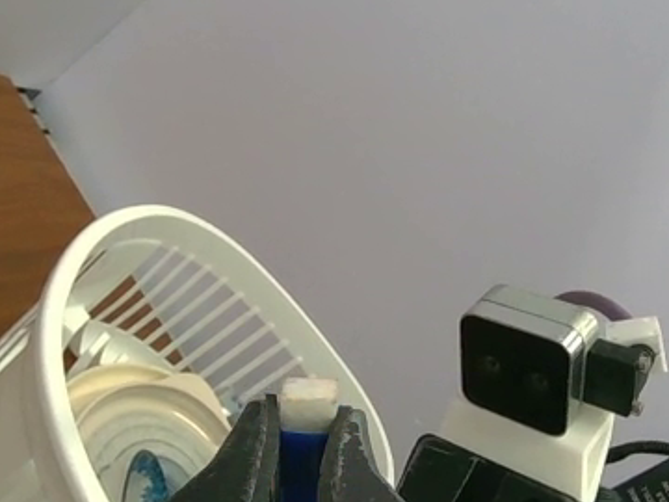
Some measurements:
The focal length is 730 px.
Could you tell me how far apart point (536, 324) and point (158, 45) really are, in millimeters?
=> ~735 mm
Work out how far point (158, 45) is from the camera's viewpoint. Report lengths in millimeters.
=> ~868 mm
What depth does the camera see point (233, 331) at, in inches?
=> ~28.1 in
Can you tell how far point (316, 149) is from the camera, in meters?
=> ~0.815 m
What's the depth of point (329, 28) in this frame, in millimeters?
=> ~809 mm
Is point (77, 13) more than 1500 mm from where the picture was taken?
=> no
